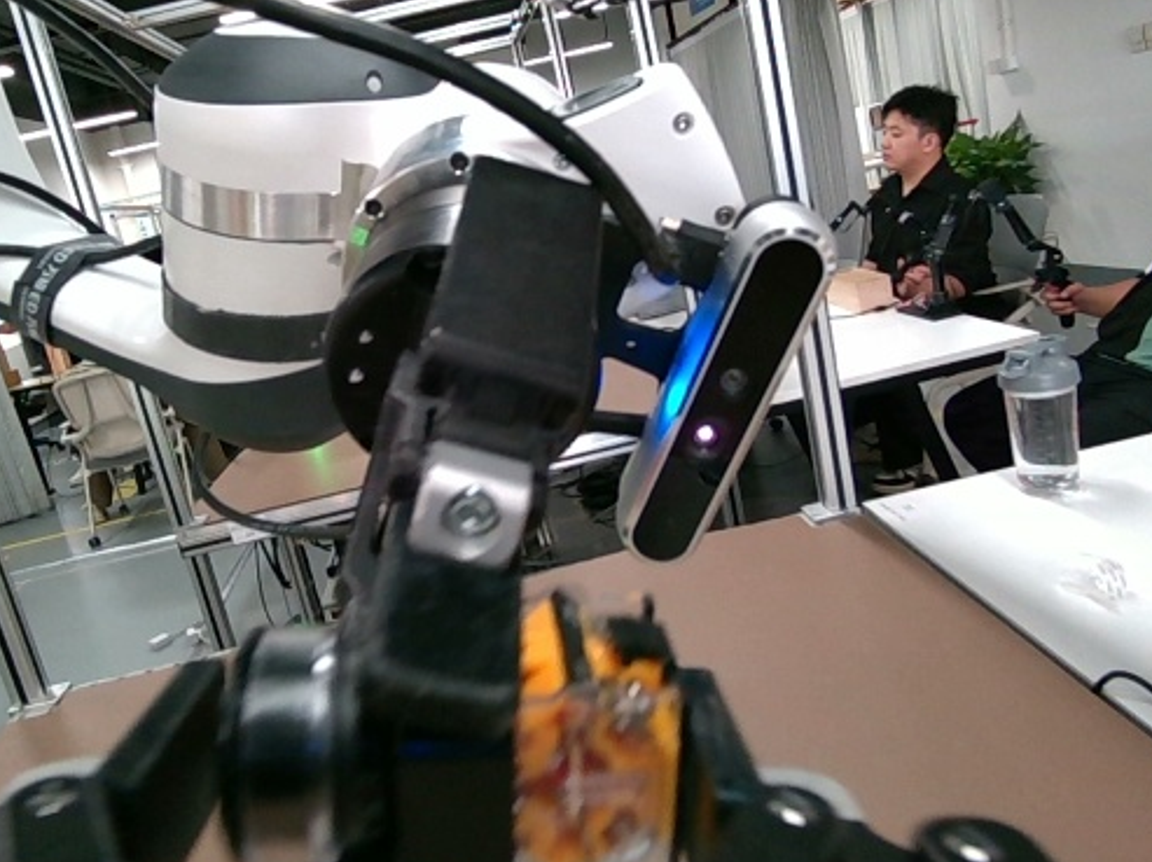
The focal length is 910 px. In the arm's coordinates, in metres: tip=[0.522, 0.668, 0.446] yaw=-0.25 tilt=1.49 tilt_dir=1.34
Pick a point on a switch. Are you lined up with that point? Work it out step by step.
Switch: pixel (592, 753)
Spot straight below the gripper: (455, 699)
Error right in the picture ≈ 0.024 m
Error up in the picture ≈ -0.029 m
Picture right, in the arm's axes = (cos(yaw), sin(yaw)) = (cos(-0.25), sin(-0.25)) = (0.969, -0.247)
Picture up, in the arm's axes = (-sin(yaw), cos(yaw)) = (0.247, 0.969)
Move = error right × picture right + error up × picture up = 0.024 × (0.969, -0.247) + (-0.029) × (0.247, 0.969) = (0.016, -0.034) m
Goal = tip + move = (0.522, 0.668) + (0.016, -0.034) = (0.538, 0.634) m
Length of the move = √(0.016² + (-0.034)²) = 0.038 m
Lined up (within 0.02 m)? 0.038 ≥ 0.02, so no
